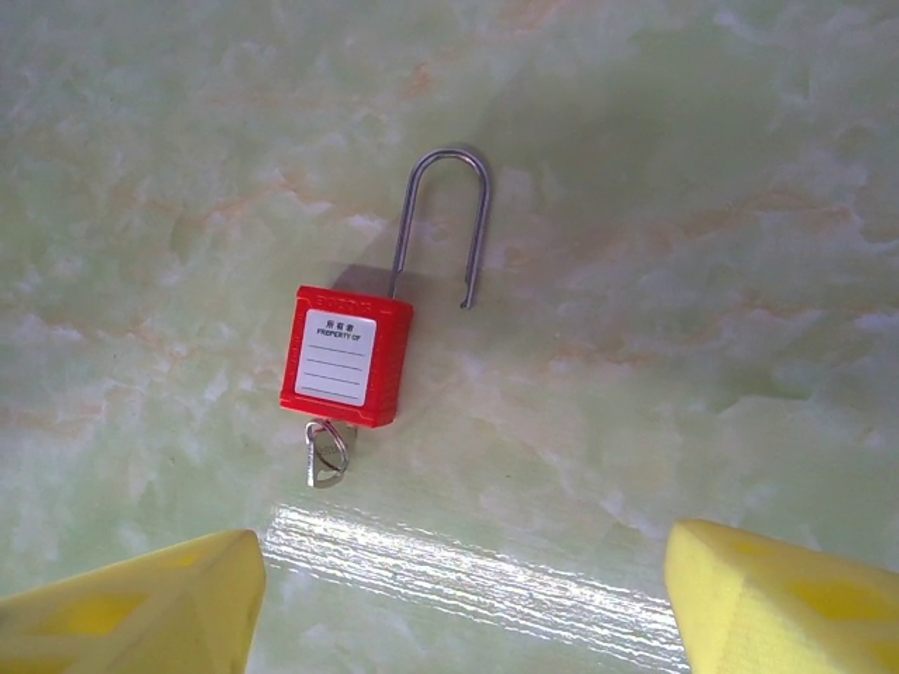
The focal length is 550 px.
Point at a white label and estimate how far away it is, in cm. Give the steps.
Pixel: (339, 343)
Opposite edges: (328, 399), (342, 314)
Size in pixels = √((342 − 328)² + (399 − 314)²) = 86 px
Actual size ≈ 3.0 cm
Distance = focal length × actual size ÷ size in pixels = 550 × 3.0 ÷ 86 = 19.2 cm
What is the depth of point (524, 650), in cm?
19.4
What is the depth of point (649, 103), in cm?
18.7
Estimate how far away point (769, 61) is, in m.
0.178
